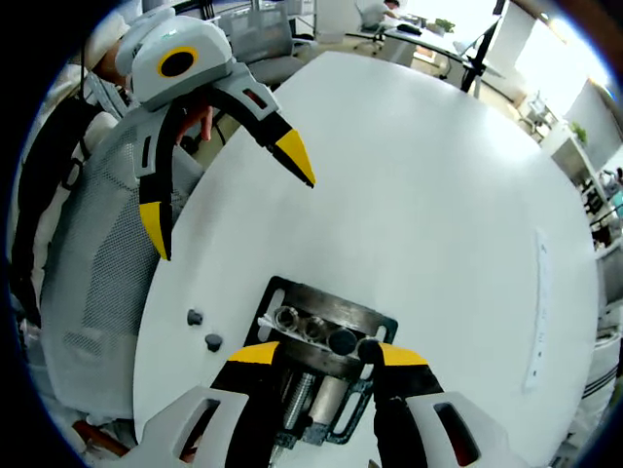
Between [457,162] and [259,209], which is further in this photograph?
[457,162]

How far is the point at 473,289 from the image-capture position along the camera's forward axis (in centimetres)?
20.7

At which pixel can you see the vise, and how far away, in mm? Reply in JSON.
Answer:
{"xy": [292, 290], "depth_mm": 166}

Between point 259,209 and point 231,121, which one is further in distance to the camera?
point 231,121

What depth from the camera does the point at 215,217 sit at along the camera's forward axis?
23.4 cm

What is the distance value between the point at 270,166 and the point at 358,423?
0.334 m

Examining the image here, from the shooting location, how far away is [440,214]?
23.9cm

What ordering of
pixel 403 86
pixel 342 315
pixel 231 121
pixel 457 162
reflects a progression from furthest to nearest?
pixel 231 121 > pixel 403 86 > pixel 457 162 > pixel 342 315

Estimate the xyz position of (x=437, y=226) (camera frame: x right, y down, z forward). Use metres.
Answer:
(0.147, -0.027, 0.234)

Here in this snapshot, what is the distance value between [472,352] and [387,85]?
21.12 inches

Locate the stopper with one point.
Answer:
(368, 348)

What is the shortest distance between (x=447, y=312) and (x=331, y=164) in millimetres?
236

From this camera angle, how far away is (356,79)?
35.6 cm

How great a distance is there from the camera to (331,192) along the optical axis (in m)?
0.246

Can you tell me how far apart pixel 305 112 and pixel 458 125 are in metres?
0.324

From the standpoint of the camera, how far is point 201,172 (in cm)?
26.0

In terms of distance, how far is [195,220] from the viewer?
9.17 inches

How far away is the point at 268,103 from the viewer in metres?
0.122

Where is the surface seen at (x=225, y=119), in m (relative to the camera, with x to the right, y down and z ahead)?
(-0.849, -1.124, 1.409)
